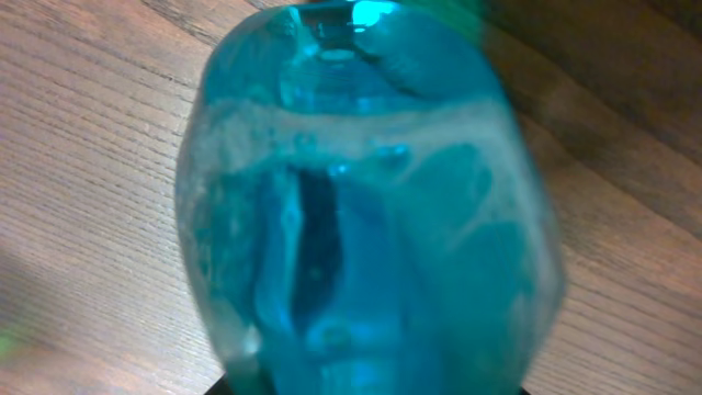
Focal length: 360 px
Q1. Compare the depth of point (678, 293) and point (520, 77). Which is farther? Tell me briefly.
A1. It would be point (678, 293).

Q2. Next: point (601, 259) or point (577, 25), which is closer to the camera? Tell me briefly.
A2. It's point (577, 25).

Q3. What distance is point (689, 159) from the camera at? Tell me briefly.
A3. Depth: 8.4 cm.

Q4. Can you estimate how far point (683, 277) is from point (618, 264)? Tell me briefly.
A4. That's roughly 1.8 cm.

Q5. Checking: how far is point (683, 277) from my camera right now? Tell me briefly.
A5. Close to 10.0 cm.

